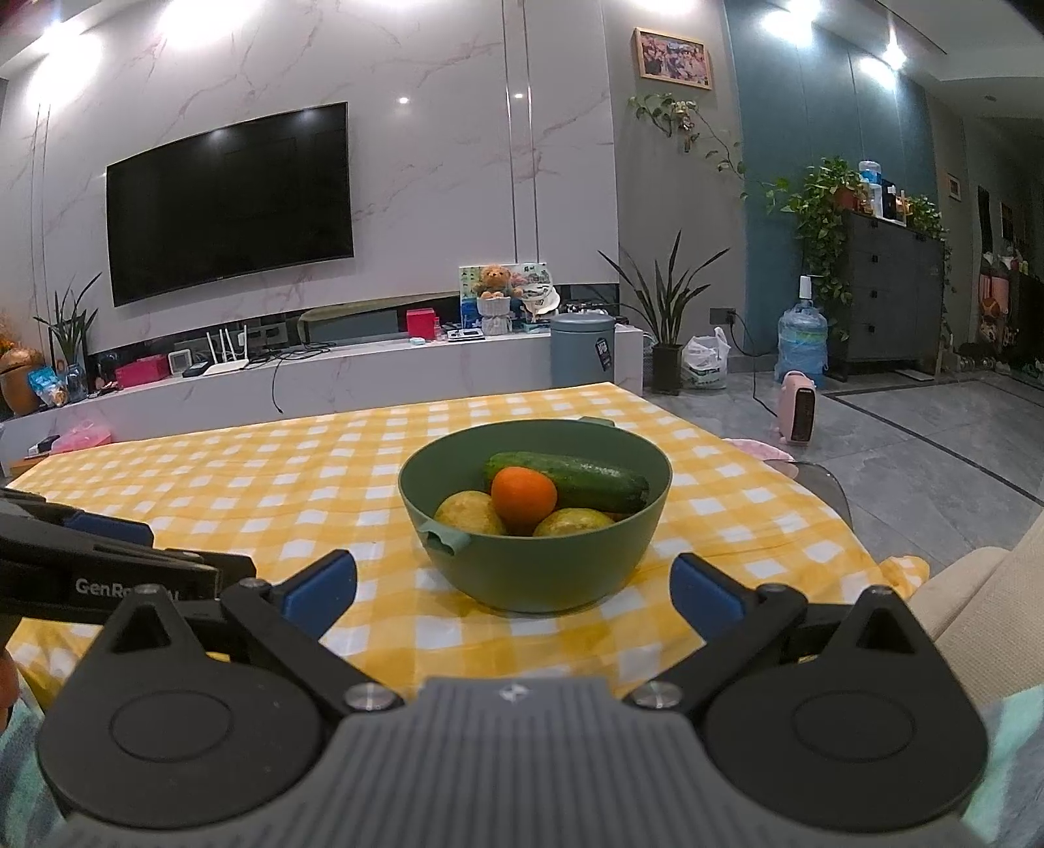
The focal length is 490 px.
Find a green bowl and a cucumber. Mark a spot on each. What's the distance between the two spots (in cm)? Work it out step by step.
Green bowl: pixel (545, 575), depth ≈ 28.0 cm
Cucumber: pixel (585, 484), depth ≈ 33.2 cm
Gap in the image plane ≈ 5.8 cm
Depth gap = 33.2 − 28.0 = 5.2 cm
Total distance = √(gap in the image plane² + depth gap²) = √(5.8² + 5.2²) = 7.8 cm
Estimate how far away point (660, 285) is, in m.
2.114
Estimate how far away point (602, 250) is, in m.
2.159
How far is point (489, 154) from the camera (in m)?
1.893
